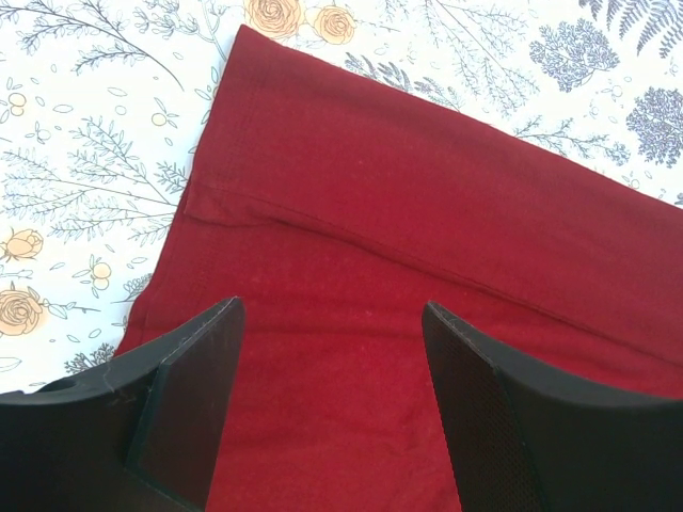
Distance to the point at (x=628, y=122) exceeds distance to the point at (x=244, y=357) by how much?
about 5.8 centimetres
Checking: how far is the point at (x=291, y=380) from my camera right now?
about 26.1 centimetres
How far off is the red cloth at (x=406, y=212) from whoever took this picture?
about 27.1 centimetres
How far away from the viewer does the point at (x=344, y=368) sit?
about 26.7 centimetres
Give an estimate of the distance between the point at (x=344, y=368) and the red cloth at (x=406, y=212).
about 10.7 centimetres
Can you see whether the point at (x=583, y=309) or the point at (x=99, y=252) is farther from the camera?
the point at (x=583, y=309)
Let me know the depth of the point at (x=220, y=34).
about 26.1 centimetres
Calculate the distance from the point at (x=628, y=122) to the point at (x=291, y=380).
about 31.2 centimetres
